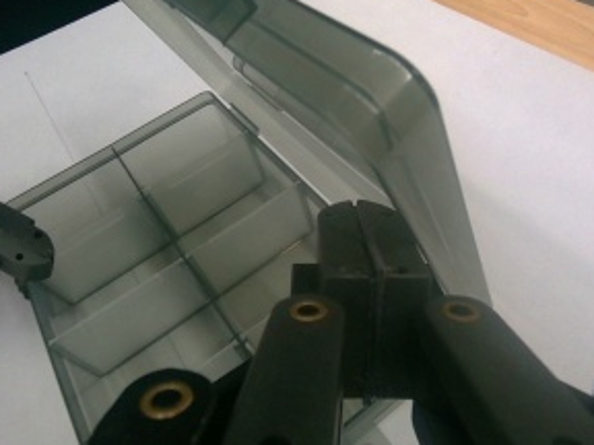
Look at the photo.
(1) Can you tell how far the point at (x=46, y=108) is from the camera (inches)? Return JSON.
Solution: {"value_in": 14.2}
(2) What's the depth of the point at (x=71, y=122) in this frame (inches)? Return JSON.
Solution: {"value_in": 13.5}
(3) Checking: how far is the point at (x=157, y=359) from my camera right now (inches)? Return JSON.
Solution: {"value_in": 8.5}
(4) Give me the range from the camera to the point at (x=104, y=155). [inches] Return JSON.
Solution: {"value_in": 9.9}
(5) Give the 3D distance separating the point at (x=46, y=108) and the point at (x=508, y=1). [inches] Return JSON.
Solution: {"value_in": 15.5}
(6) Not the pixel distance, the real one: how far is the point at (x=283, y=256) from the point at (x=71, y=122) (inches)? Return JSON.
Solution: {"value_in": 8.5}
(7) Depth of the point at (x=283, y=256) from the viewer (inches)? Return JSON.
Solution: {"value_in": 9.3}
(8) Which sits in front relative to the camera, the point at (x=277, y=260) or the point at (x=508, y=1)? Return JSON.
Solution: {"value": "point at (x=277, y=260)"}
